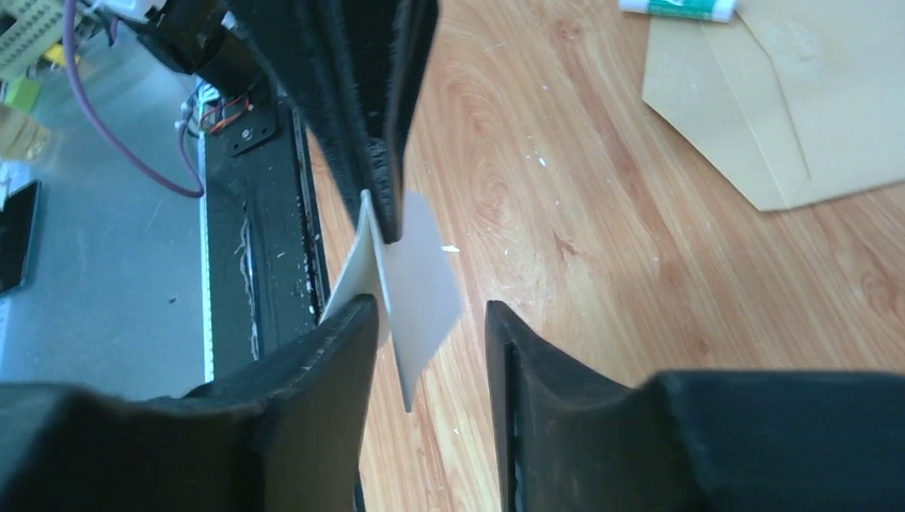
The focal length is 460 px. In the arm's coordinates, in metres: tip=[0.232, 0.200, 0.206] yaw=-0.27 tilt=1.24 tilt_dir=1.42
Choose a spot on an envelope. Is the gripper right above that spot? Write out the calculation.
Envelope: at (774, 85)
Where the gripper would land: (537, 365)
Error right in the picture: about 0.178 m
Error up in the picture: about 0.180 m
Picture right, in the arm's axes = (cos(yaw), sin(yaw)) = (cos(-0.27), sin(-0.27)) = (0.964, -0.267)
Picture up, in the arm's axes = (-sin(yaw), cos(yaw)) = (0.267, 0.964)
Move = error right * picture right + error up * picture up = 0.178 * (0.964, -0.267) + 0.180 * (0.267, 0.964) = (0.220, 0.126) m
Goal = tip + move = (0.232, 0.200) + (0.220, 0.126) = (0.452, 0.326) m
Distance to move = sqrt(0.220^2 + 0.126^2) = 0.254 m
Lined up (within 0.02 m)? 0.254 >= 0.02, so no
